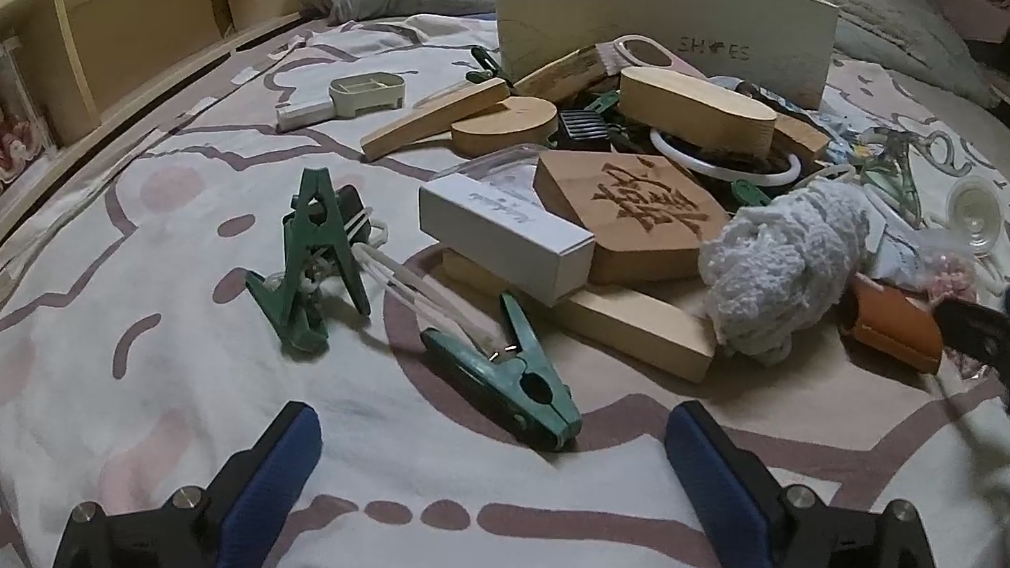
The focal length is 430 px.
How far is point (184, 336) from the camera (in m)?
0.129
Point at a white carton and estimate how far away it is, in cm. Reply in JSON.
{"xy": [526, 245], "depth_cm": 12.3}
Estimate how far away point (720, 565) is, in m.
0.070
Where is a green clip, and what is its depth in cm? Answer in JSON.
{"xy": [522, 383], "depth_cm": 11.3}
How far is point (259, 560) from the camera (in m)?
0.069
